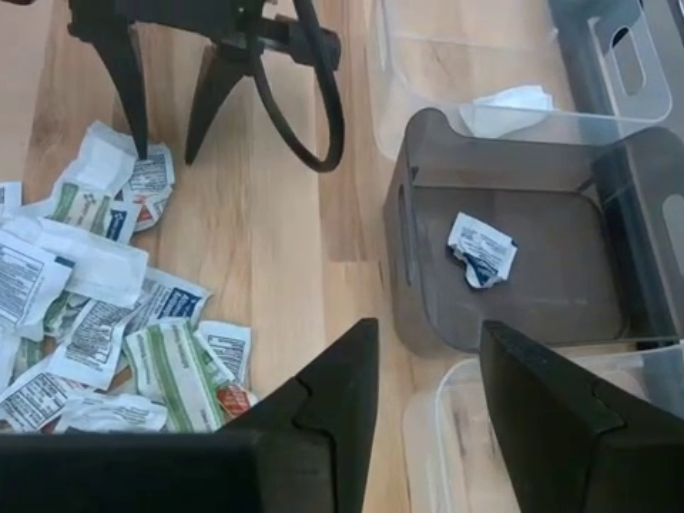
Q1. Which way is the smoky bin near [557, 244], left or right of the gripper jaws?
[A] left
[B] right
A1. B

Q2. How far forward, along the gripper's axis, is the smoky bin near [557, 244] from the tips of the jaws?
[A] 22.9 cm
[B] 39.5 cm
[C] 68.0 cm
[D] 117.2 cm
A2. A

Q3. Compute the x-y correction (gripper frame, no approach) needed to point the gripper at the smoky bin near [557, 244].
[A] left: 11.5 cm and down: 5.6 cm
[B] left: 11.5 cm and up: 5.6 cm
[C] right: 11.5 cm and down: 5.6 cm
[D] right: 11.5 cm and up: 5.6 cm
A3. C

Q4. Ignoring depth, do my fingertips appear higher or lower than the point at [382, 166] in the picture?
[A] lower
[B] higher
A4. A

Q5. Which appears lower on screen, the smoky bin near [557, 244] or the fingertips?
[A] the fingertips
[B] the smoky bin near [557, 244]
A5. A

